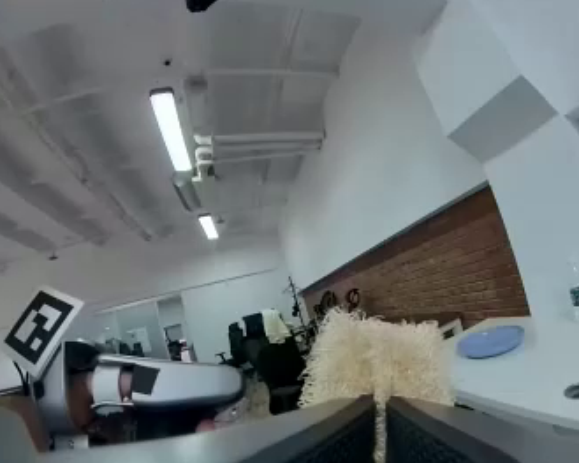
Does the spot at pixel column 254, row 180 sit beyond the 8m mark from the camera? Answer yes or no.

no

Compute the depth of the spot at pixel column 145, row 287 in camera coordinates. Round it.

roughly 5.1m

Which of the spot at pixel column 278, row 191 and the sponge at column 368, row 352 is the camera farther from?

the spot at pixel column 278, row 191

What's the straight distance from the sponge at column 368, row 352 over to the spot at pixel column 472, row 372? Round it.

roughly 0.7m

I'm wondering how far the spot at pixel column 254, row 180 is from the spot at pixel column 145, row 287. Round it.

roughly 3.1m

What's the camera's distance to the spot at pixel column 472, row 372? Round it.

roughly 0.6m

